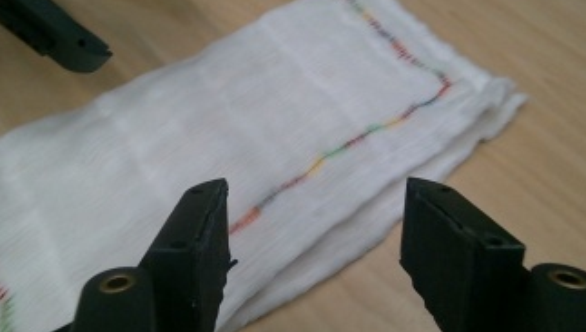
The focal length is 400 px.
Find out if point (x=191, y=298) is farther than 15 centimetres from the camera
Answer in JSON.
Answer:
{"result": false}
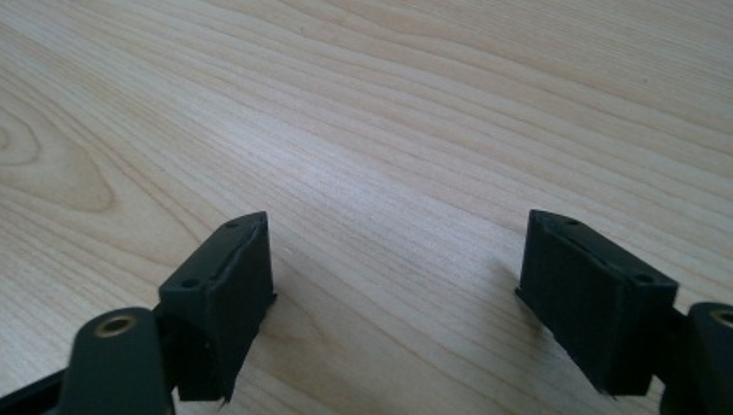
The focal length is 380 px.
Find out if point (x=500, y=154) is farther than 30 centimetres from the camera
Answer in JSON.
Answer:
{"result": false}
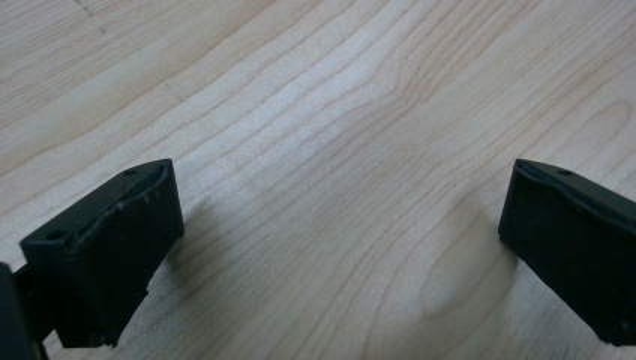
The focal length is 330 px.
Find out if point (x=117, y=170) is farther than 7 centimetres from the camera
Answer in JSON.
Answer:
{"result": true}
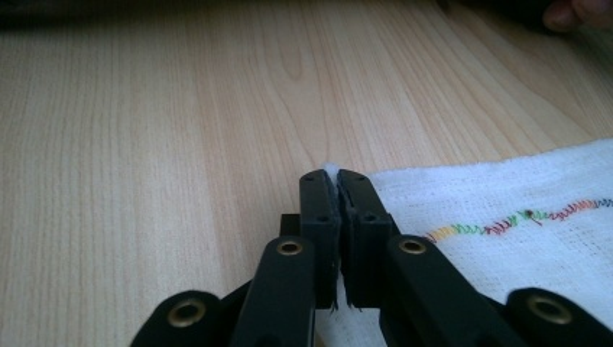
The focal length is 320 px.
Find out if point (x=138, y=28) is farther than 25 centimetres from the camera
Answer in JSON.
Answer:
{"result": false}
